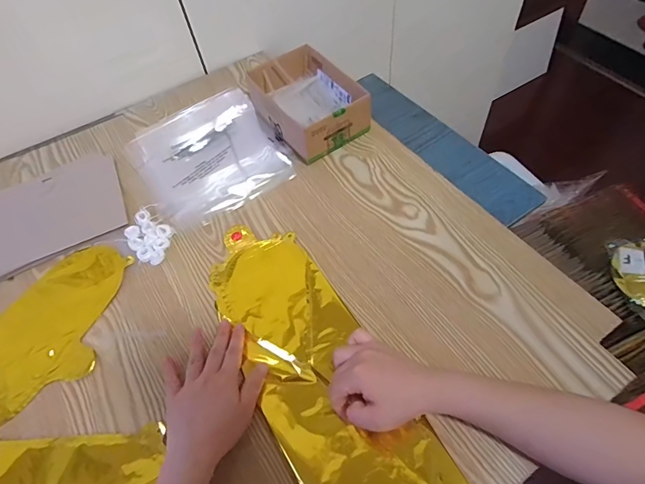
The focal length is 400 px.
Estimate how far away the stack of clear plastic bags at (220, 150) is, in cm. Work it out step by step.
Edges: (149, 194), (265, 132)
Physical size ≈ 21.1 cm
Apparent size = sqrt((265 - 149)^2 + (194 - 132)^2) = 132 px
Depth = focal length * physical size / apparent size = 400 * 21.1 / 132 = 63.9 cm
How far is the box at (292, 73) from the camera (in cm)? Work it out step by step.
Edges: (284, 53), (337, 148)
Physical size ≈ 17.3 cm
Apparent size = sqrt((337 - 284)^2 + (148 - 53)^2) = 109 px
Depth = focal length * physical size / apparent size = 400 * 17.3 / 109 = 63.5 cm
